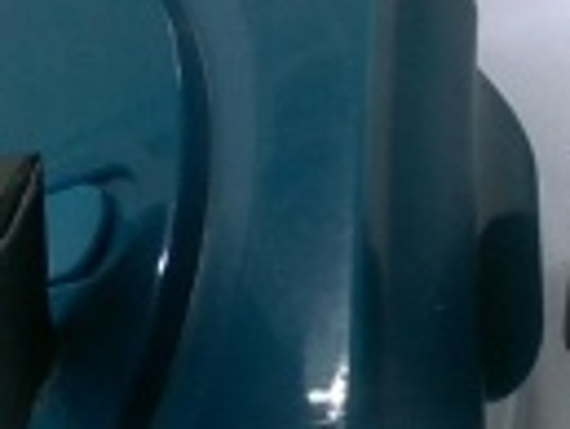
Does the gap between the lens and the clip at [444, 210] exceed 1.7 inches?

yes

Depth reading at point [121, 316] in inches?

about 3.4 inches

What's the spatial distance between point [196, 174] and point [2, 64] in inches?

about 2.4 inches

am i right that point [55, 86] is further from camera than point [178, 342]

yes

